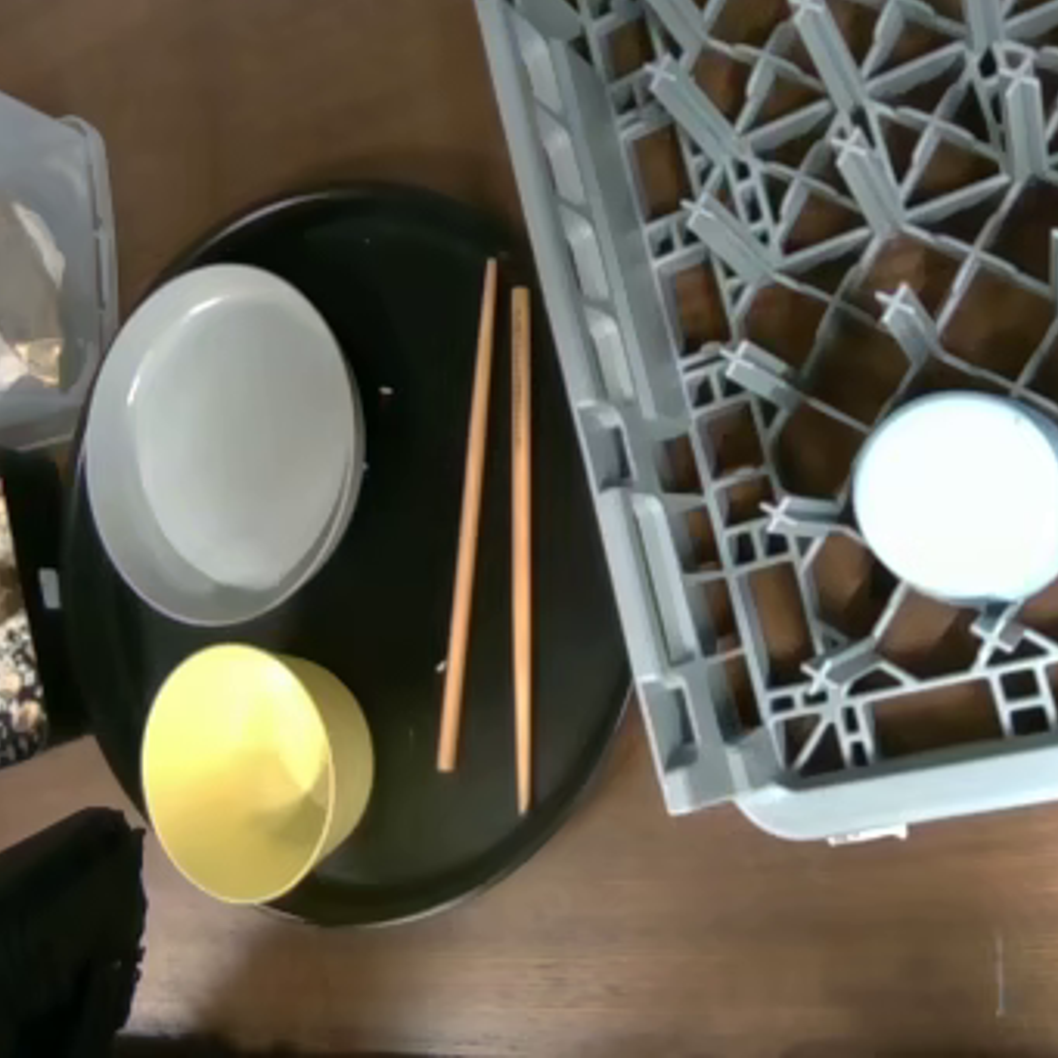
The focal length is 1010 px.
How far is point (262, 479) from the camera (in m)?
0.529
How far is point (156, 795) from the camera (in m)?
0.491
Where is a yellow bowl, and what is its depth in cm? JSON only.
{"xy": [259, 736], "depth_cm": 51.1}
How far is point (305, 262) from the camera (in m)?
0.525
